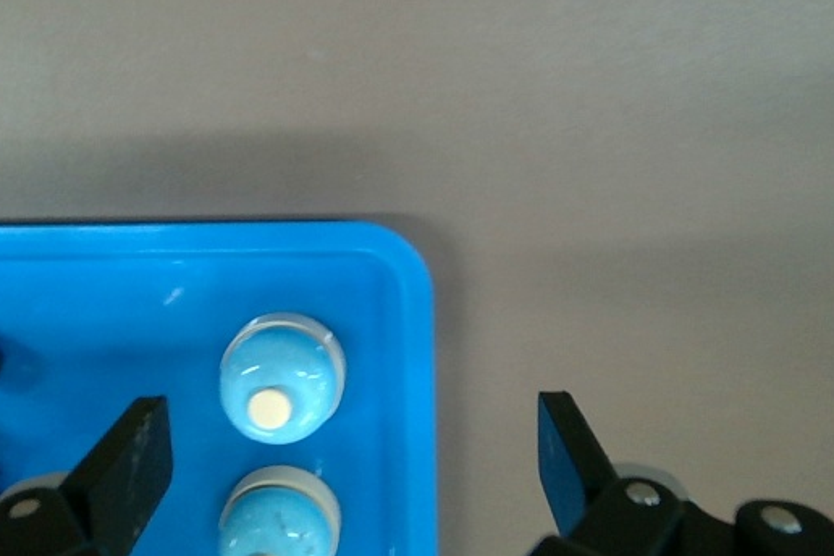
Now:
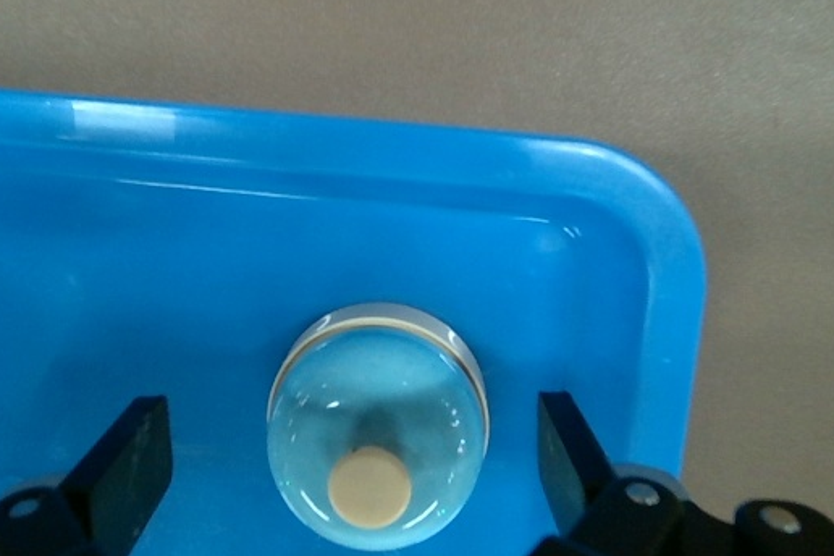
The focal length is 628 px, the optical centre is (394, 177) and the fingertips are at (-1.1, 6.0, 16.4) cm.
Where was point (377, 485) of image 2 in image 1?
[272, 407]
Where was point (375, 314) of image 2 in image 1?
[274, 319]
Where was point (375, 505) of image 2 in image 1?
[273, 417]
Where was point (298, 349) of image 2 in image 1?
[234, 342]
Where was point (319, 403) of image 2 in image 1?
[243, 369]
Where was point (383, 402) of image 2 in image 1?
[274, 366]
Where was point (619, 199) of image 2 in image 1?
[383, 251]
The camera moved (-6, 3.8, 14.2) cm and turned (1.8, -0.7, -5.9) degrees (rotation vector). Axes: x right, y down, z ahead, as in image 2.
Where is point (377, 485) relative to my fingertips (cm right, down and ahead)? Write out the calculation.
In image 1: (272, 407)
Lens distortion: small
With the camera's turn undone = (272, 407) rotated by (-1.8, 0.7, 5.9) degrees = (254, 415)
Shift in x = 254 - 377 = -123 px
Pixels from centre = 254 - 394 = -140 px
Depth = (focal length * move right - pixels from centre * move ahead) / shift = (628 * (-6) - (-140) * 14.2) / (-123) = (-3768 - (-1988)) / (-123) = -1780 / (-123) = 14.5 cm
Right of the camera = (x - centre x) * depth / focal length = (377 - 394) * 14.5 / 628 = -0.4 cm
Down from the camera = (y - centre y) * depth / focal length = (485 - 177) * 14.5 / 628 = 7.1 cm
Offset = (right, down, depth) - fingertips = (-0.4, 7.1, 14.5) - (-1.1, 6.0, 16.4) = (0.7, 1.1, -1.9) cm
Would closing now pinch that exact spot? maybe
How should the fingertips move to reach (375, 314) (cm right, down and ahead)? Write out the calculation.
In image 1: (274, 319)
Lens distortion: small
With the camera's turn undone = (274, 319) rotated by (-1.8, 0.7, 5.9) degrees = (266, 327)
Shift in x = 266 - 375 = -109 px
Pixels from centre = 266 - 394 = -128 px
Depth = (focal length * move right - pixels from centre * move ahead) / shift = (628 * (-6) - (-128) * 14.2) / (-109) = (-3768 - (-1817.6)) / (-109) = -1950.4 / (-109) = 17.9 cm
Right of the camera = (x - centre x) * depth / focal length = (375 - 394) * 17.9 / 628 = -0.5 cm
Down from the camera = (y - centre y) * depth / focal length = (314 - 177) * 17.9 / 628 = 3.9 cm
Offset = (right, down, depth) - fingertips = (-0.5, 3.9, 17.9) - (-1.1, 6.0, 16.4) = (0.6, -2.1, 1.5) cm
Would closing now pinch that exact spot? no
